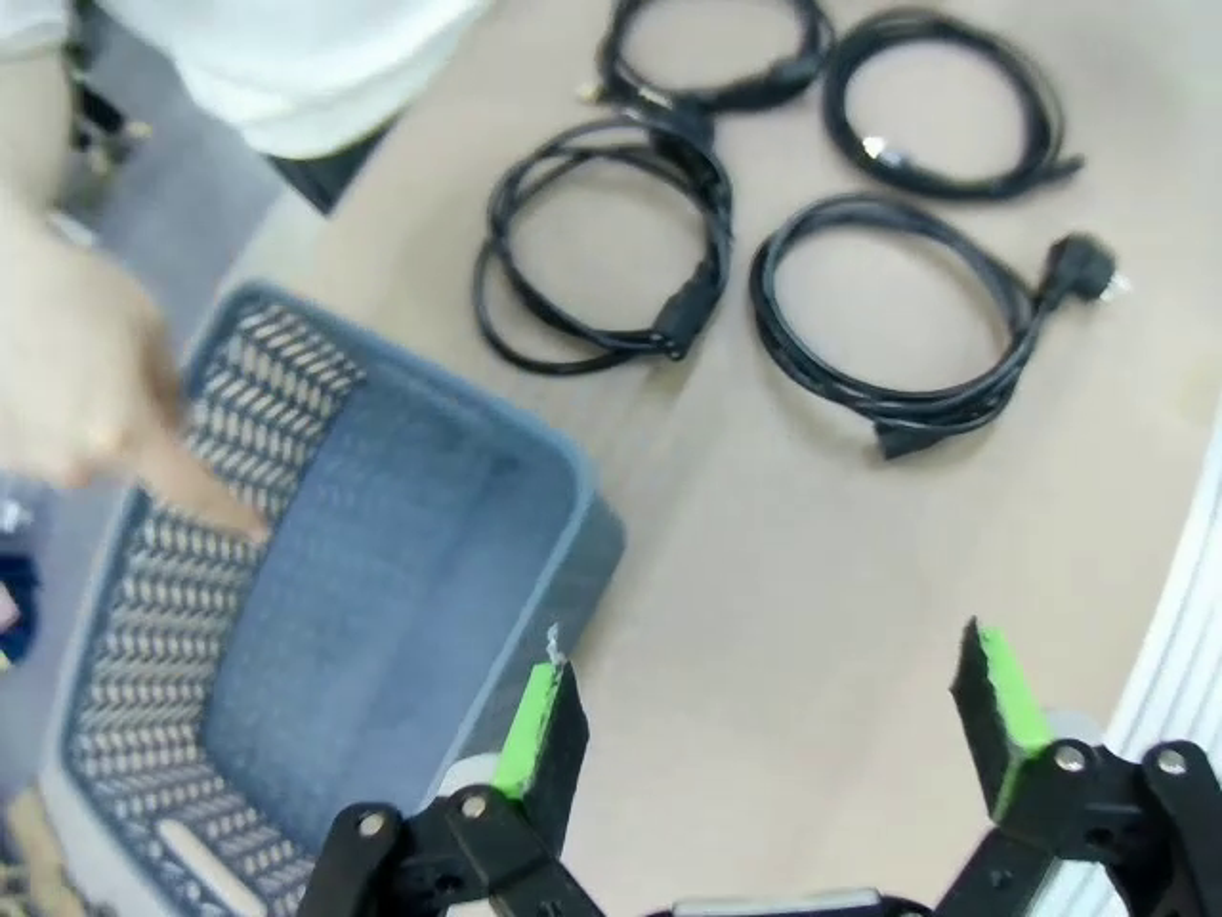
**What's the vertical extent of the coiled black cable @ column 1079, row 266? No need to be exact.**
It stands 33 millimetres high.

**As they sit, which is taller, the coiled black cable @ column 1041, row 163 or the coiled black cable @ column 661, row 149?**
The coiled black cable @ column 661, row 149 is taller.

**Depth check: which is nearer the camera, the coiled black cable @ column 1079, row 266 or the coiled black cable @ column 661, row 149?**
Should be the coiled black cable @ column 1079, row 266.

